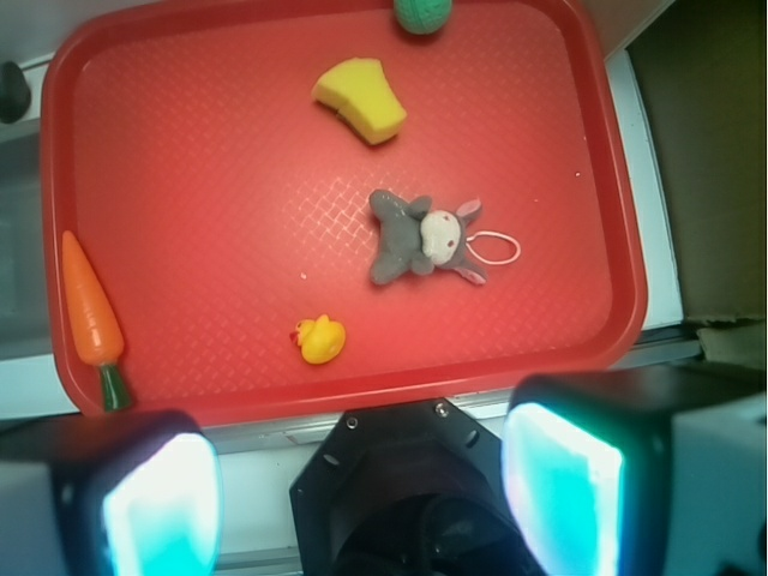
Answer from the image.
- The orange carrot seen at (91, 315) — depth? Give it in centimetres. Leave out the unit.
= 25.1
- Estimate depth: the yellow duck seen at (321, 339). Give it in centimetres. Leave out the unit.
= 25.1
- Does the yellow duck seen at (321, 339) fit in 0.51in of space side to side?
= no
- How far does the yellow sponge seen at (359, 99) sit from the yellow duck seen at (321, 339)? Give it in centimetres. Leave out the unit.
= 15.7
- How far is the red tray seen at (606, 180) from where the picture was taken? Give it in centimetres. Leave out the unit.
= 27.7
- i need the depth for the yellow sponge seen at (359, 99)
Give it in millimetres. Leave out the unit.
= 254
